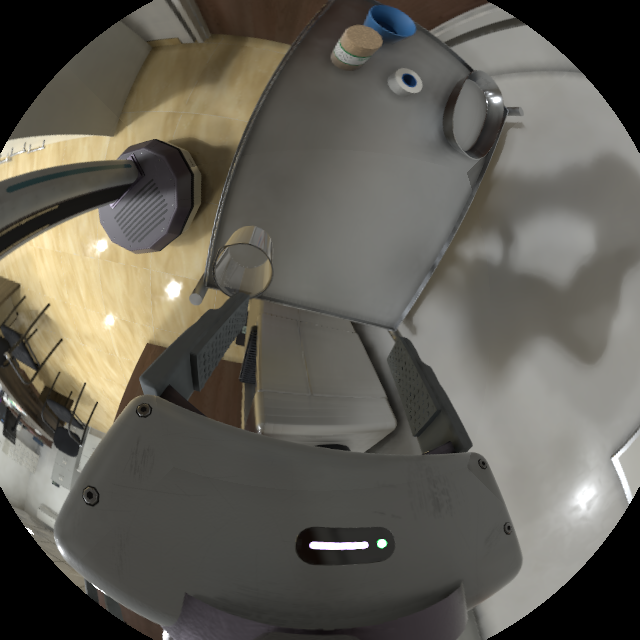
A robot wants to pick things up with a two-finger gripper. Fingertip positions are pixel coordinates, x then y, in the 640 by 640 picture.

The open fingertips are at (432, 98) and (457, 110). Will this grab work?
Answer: Yes

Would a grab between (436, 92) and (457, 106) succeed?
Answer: Yes

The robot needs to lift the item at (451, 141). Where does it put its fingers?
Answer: [[433, 99], [456, 110]]

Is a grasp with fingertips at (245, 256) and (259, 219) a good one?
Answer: Yes

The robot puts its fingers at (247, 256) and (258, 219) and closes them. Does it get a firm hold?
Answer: Yes

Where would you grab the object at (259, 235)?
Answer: [[249, 256], [258, 220]]

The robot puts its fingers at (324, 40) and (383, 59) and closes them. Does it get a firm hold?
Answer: Yes

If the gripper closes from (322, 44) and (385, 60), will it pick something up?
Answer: Yes

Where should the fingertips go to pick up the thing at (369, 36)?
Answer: [[332, 36], [378, 59]]

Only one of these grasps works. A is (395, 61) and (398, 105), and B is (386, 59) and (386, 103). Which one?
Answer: A

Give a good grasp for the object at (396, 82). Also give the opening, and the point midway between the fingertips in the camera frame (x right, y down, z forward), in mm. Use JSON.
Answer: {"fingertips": [[387, 67], [415, 99]], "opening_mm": 67, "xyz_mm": [121, -350, 165]}

